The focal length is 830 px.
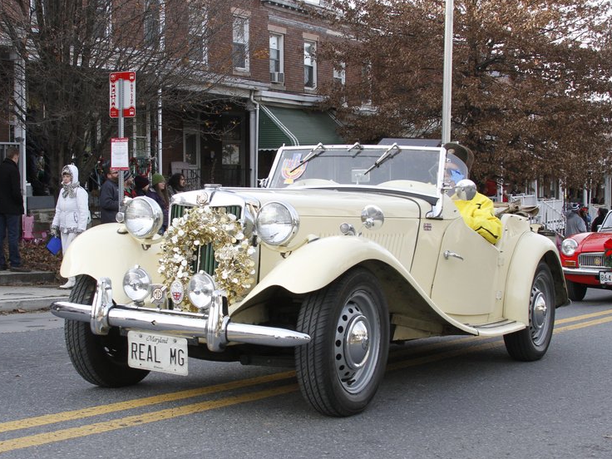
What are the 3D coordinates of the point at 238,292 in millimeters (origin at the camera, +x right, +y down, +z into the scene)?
(-379, 351, 4626)

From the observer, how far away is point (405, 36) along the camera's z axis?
75.5 feet

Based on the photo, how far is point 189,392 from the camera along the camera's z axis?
533cm

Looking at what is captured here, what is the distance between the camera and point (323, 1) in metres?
25.6

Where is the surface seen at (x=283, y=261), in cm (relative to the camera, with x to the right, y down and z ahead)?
(-12, 18, 457)

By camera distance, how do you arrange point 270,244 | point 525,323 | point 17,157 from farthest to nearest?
1. point 17,157
2. point 525,323
3. point 270,244

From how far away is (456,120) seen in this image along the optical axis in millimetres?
22818

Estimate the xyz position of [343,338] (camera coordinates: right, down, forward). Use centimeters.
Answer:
(21, 60, 461)

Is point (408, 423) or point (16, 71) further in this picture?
point (16, 71)

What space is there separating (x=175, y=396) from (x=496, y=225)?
2.76 metres

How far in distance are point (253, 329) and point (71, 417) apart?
1.23 meters

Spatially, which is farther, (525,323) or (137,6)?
(137,6)

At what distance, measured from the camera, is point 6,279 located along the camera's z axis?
12.2m

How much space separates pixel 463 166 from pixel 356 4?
17847mm

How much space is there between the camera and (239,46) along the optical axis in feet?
53.9

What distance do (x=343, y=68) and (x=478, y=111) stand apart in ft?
14.1

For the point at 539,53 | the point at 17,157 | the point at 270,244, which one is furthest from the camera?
the point at 539,53

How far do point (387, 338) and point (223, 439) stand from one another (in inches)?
47.8

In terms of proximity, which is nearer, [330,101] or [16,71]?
[16,71]

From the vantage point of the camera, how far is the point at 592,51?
22.2 m

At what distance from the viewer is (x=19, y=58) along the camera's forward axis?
539 inches

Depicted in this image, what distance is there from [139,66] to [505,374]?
943 cm

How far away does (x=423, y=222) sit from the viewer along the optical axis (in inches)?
224
